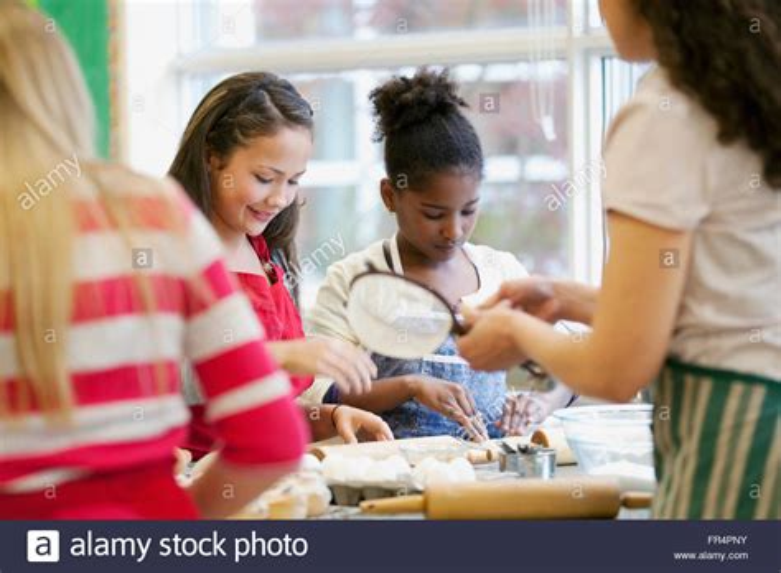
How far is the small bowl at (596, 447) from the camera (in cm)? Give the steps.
Opposite edges: (550, 419), (651, 419)
Physical span ≈ 14.7 cm
Span in the image = 651 − 550 = 101 px
Focal length ≈ 2500 px
Depth = focal length × physical span / span in the image = 2500 × 14.7 / 101 = 363.9 cm
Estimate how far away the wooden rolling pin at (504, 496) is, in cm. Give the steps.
Opposite edges: (360, 503), (652, 499)
Physical span ≈ 39.4 cm
Span in the image = √((652 − 360)² + (503 − 499)²) = 292 px
Depth = focal length × physical span / span in the image = 2500 × 39.4 / 292 = 337.3 cm
